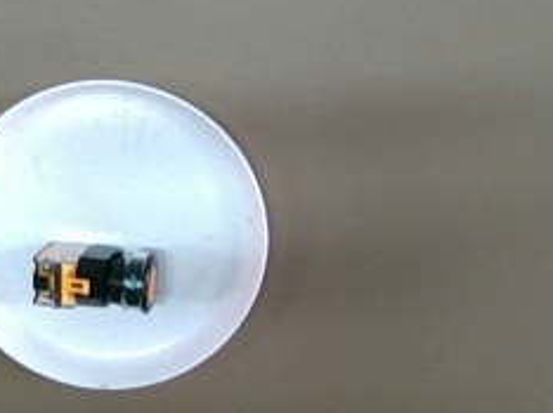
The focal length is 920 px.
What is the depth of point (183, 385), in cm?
56.6
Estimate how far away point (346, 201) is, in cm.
53.8
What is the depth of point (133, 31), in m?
0.515
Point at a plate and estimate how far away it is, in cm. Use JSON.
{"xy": [124, 164], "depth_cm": 53.2}
